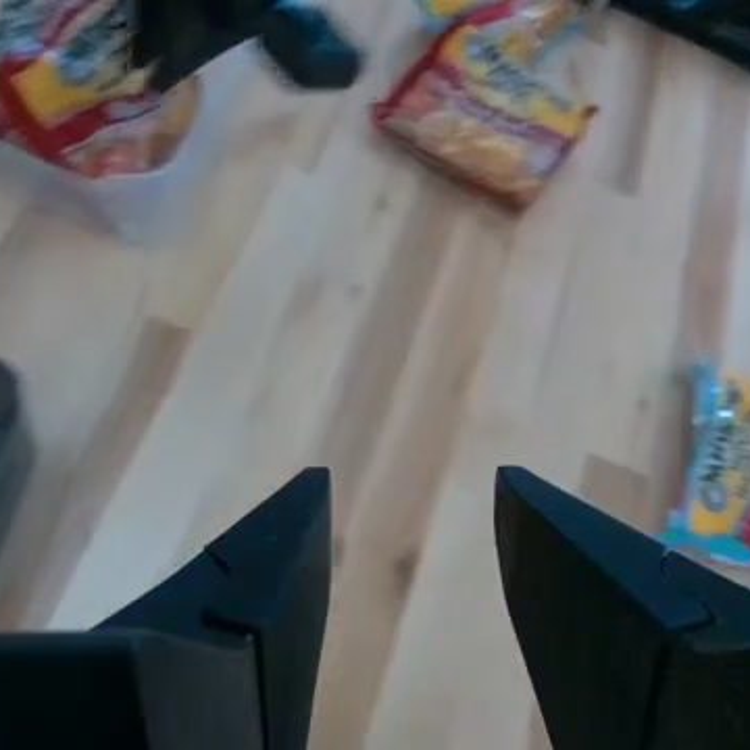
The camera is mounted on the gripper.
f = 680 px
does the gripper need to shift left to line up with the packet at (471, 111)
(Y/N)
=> N.
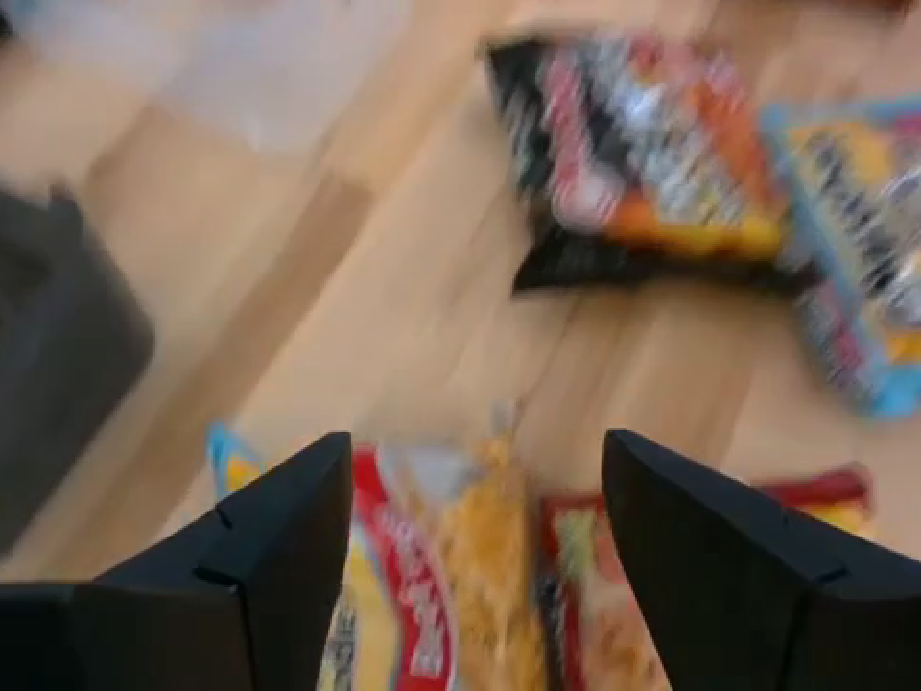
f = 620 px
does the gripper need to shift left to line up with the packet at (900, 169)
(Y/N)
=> N.
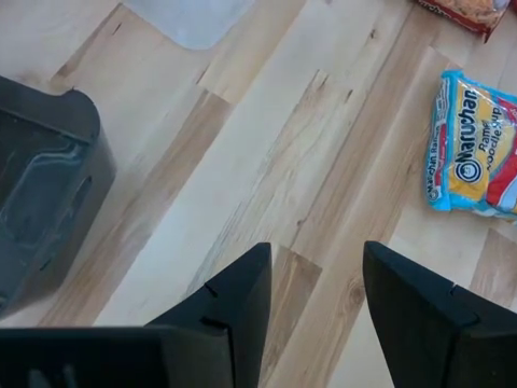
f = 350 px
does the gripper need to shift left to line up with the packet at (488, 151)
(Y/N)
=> N.
